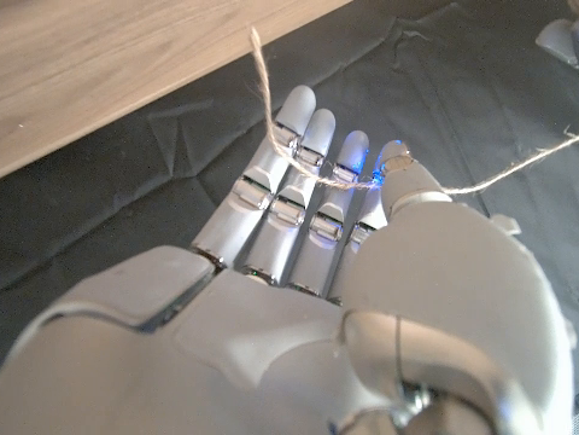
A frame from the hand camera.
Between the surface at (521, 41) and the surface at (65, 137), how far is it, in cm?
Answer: About 73.1 cm
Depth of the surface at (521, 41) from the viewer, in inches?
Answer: About 17.8 in
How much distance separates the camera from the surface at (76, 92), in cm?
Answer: About 31.4 cm
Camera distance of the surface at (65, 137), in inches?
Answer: About 14.7 in
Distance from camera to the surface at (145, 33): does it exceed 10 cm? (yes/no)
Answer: Yes
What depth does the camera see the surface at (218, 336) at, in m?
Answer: About 0.060 m
